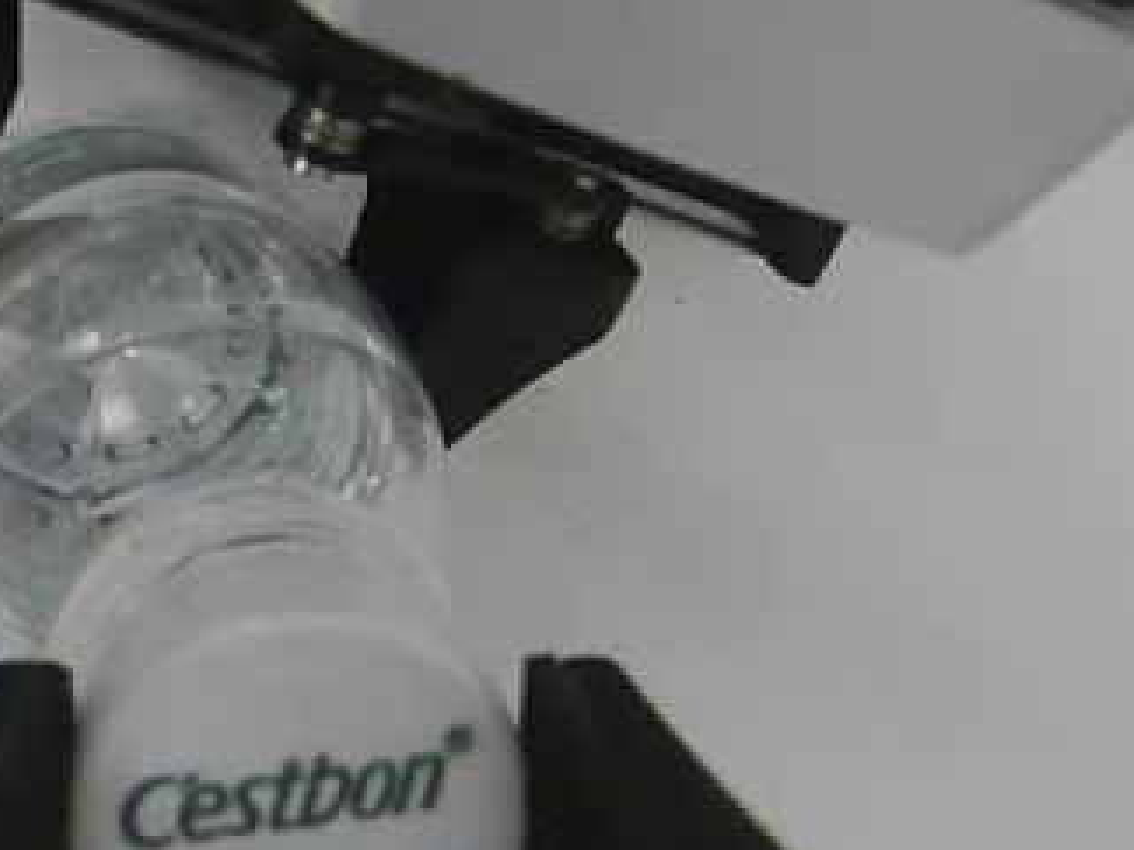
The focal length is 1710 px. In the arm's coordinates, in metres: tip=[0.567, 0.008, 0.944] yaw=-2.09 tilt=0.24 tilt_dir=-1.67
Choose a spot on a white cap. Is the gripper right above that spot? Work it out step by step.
White cap: pixel (299, 760)
Spot straight below the gripper: (304, 796)
Offset right in the picture: about -0.003 m
Offset up in the picture: about 0.009 m
Picture right, in the arm's axes = (cos(yaw), sin(yaw)) = (cos(-2.09), sin(-2.09)) = (-0.496, -0.868)
Picture up, in the arm's axes = (-sin(yaw), cos(yaw)) = (0.868, -0.496)
Move = offset right * picture right + offset up * picture up = -0.003 * (-0.496, -0.868) + 0.009 * (0.868, -0.496) = (0.009, -0.002) m
New position = tip + move = (0.567, 0.008) + (0.009, -0.002) = (0.576, 0.006) m
Length of the move = sqrt(0.009^2 + (-0.002)^2) = 0.009 m
Lined up (within 0.02 m)? 0.009 < 0.02, so yes
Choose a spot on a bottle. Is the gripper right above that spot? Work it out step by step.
Bottle: pixel (166, 456)
Spot straight below the gripper: (304, 796)
Offset right in the picture: about 0.000 m
Offset up in the picture: about 0.007 m
Picture right, in the arm's axes = (cos(yaw), sin(yaw)) = (cos(-2.09), sin(-2.09)) = (-0.496, -0.868)
Picture up, in the arm's axes = (-sin(yaw), cos(yaw)) = (0.868, -0.496)
Move = offset right * picture right + offset up * picture up = 0.000 * (-0.496, -0.868) + 0.007 * (0.868, -0.496) = (0.006, -0.003) m
New position = tip + move = (0.567, 0.008) + (0.006, -0.003) = (0.573, 0.005) m
Length of the move = sqrt(0.006^2 + (-0.003)^2) = 0.007 m
Lined up (within 0.02 m)? 0.007 < 0.02, so yes
